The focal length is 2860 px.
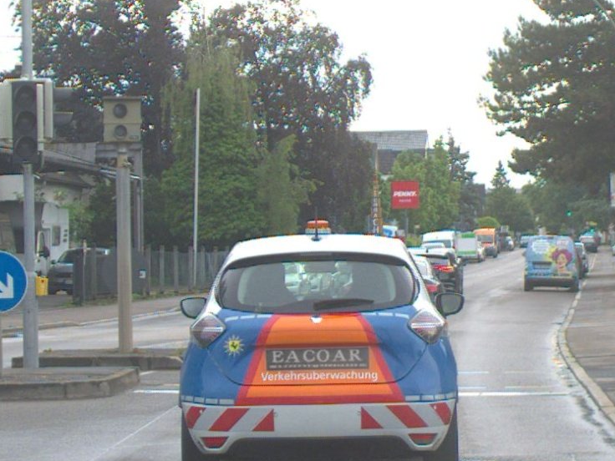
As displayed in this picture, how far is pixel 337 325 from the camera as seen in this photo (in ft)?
54.5

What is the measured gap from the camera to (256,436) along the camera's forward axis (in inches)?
653

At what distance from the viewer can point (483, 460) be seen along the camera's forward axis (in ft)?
62.4

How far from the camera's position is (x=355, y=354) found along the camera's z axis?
654 inches

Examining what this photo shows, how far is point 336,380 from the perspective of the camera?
54.4ft

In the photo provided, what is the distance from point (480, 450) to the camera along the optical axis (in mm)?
19618

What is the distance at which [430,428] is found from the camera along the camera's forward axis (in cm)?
1662

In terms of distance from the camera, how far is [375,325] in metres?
16.6

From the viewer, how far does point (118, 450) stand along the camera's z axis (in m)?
19.7

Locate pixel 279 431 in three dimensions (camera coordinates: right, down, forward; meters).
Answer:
(-0.16, 1.15, 16.53)
